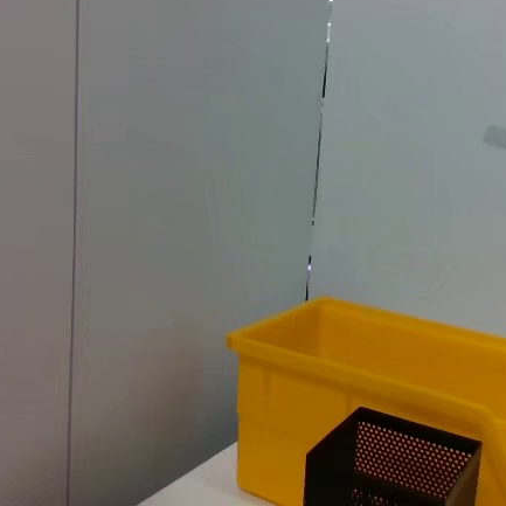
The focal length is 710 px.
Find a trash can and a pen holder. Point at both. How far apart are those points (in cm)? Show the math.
Trash can: pixel (395, 400), depth ~ 42.7 cm
Pen holder: pixel (388, 465), depth ~ 40.6 cm
Difference across the image ~ 3.3 cm
Depth difference = 42.7 - 40.6 = 2.1 cm
Total distance = sqrt(difference across the image**2 + depth difference**2) = sqrt(3.3**2 + 2.1**2) = 3.9 cm
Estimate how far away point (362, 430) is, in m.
0.412
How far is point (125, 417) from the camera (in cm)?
56.0
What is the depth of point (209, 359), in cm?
66.3
